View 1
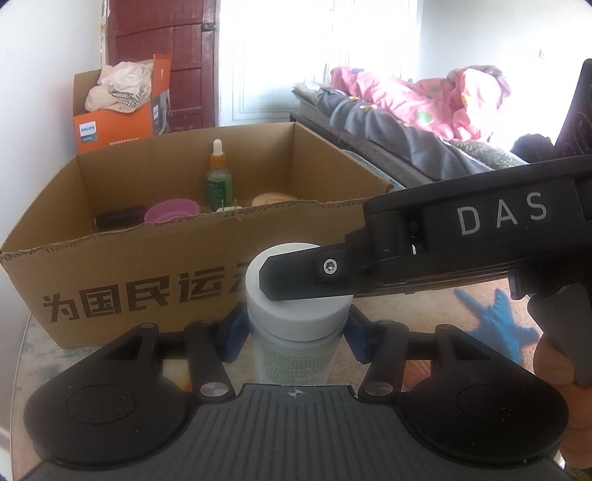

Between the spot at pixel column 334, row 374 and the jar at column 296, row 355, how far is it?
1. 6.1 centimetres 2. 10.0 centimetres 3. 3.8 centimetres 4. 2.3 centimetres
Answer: 2
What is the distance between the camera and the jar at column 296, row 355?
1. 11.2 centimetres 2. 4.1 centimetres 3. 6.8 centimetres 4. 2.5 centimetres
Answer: 1
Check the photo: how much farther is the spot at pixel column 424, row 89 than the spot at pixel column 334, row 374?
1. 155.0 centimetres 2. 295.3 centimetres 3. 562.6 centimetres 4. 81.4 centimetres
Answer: 4
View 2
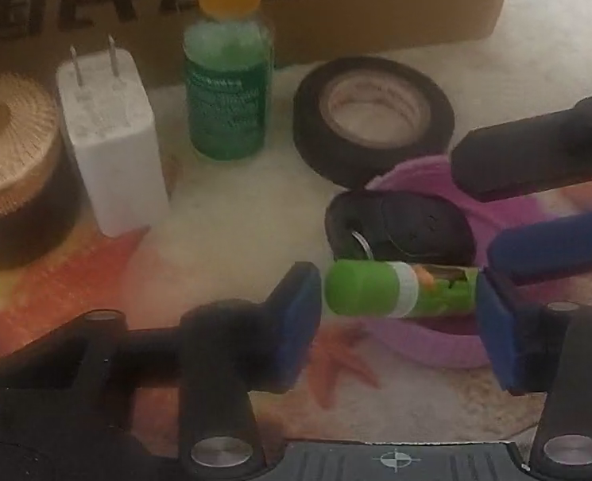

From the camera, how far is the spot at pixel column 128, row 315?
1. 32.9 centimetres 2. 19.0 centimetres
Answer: 2
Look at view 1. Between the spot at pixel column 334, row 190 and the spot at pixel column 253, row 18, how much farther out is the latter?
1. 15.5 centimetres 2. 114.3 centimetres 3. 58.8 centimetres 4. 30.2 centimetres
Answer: 2
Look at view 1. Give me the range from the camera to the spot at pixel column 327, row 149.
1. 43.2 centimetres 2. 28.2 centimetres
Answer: 2
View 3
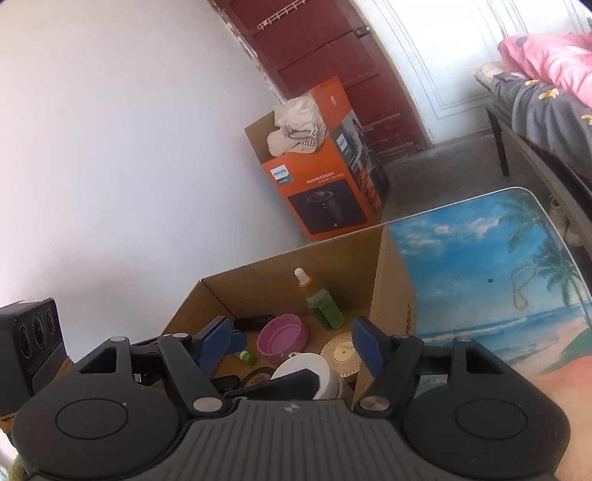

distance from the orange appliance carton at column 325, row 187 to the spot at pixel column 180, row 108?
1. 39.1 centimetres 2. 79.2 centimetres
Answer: 2
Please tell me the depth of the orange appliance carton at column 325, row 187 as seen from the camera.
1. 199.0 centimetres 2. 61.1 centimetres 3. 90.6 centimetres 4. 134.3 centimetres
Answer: 4
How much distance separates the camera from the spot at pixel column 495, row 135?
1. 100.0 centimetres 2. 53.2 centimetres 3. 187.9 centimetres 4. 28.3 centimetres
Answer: 1
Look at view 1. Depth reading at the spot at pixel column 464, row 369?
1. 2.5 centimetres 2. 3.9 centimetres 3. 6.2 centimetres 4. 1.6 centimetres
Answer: 3
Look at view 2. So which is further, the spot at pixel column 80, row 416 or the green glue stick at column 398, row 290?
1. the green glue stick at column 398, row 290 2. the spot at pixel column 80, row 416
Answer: 1
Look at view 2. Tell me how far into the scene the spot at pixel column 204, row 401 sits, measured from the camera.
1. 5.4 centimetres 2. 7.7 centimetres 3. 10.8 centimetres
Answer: 2
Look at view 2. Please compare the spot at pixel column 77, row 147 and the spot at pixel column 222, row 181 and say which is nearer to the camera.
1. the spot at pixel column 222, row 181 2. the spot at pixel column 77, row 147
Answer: 2
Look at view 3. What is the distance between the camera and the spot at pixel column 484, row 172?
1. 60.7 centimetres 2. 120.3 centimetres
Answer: 2
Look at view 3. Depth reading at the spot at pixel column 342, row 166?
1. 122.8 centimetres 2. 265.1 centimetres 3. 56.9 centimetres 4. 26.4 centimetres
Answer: 1
